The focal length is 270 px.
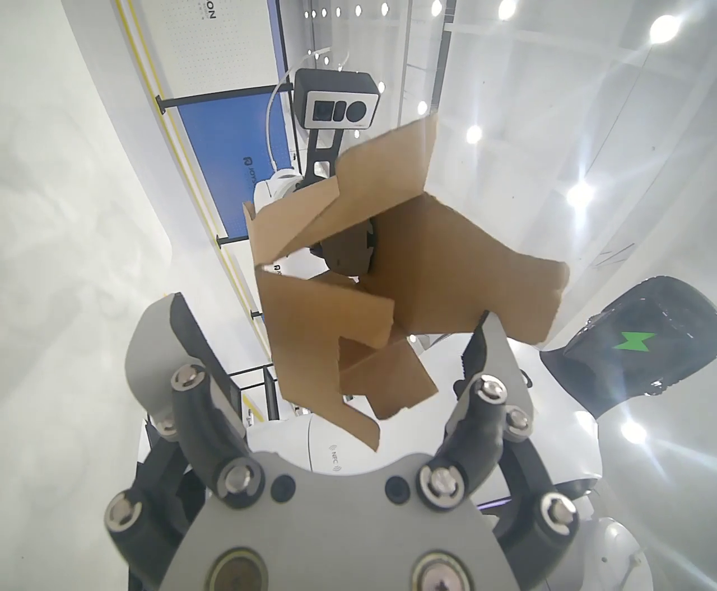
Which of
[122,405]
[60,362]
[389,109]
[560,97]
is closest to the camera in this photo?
[60,362]

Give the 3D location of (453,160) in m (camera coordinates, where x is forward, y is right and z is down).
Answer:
(4.818, 2.029, -2.556)

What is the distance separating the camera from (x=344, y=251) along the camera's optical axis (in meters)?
0.18

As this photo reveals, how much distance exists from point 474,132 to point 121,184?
204.53 inches

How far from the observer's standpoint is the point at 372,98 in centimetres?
21.3

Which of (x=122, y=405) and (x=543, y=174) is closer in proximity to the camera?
(x=122, y=405)

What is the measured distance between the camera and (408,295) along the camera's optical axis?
143mm

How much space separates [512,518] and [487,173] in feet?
17.42

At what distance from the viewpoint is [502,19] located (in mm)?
3170

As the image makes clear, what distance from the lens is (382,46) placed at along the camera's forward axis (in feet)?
15.62

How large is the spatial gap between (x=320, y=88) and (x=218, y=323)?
8.928 ft

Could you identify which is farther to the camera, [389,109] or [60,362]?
[389,109]

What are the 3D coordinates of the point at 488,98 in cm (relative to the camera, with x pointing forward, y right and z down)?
(379.5, 216.8, -299.3)

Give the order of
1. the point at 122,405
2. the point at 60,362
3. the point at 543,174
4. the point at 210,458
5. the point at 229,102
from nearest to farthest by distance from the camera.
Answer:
the point at 210,458, the point at 60,362, the point at 122,405, the point at 229,102, the point at 543,174

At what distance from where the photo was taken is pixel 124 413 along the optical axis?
1.031 feet

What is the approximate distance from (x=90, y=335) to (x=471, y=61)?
5.51 metres

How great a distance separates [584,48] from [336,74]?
177.53 inches

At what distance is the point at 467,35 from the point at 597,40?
184.8 cm

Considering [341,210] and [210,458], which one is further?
[341,210]

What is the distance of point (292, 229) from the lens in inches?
3.96

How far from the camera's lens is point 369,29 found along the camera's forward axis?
15.175ft

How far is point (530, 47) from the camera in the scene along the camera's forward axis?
306.4cm

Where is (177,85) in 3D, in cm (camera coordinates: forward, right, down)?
(211.3, -138.5, -179.8)
